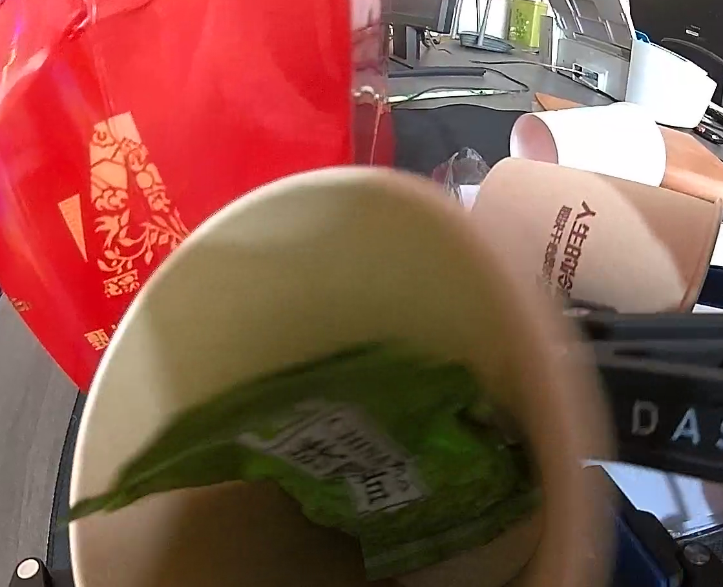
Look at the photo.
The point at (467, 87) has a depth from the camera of 45.2 cm.
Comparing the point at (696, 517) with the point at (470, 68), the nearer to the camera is the point at (696, 517).
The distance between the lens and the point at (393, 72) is 52.2 cm.
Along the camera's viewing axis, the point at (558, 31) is 59.3 cm out.
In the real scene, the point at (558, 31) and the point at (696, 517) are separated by 83.8 cm, point to point.
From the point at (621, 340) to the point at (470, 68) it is 61.7 cm.
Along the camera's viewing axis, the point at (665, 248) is 8.2 cm out.
